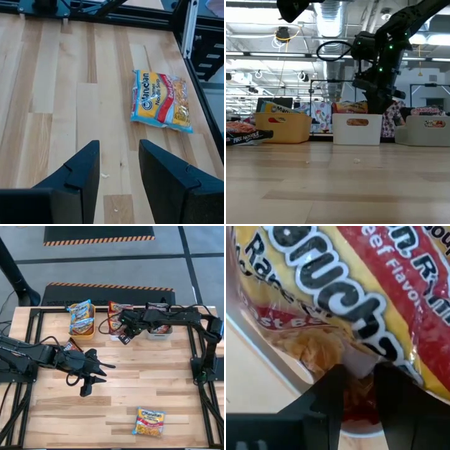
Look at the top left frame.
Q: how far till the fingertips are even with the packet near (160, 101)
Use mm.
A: 272
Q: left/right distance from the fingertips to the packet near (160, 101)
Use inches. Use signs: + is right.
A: 4.1
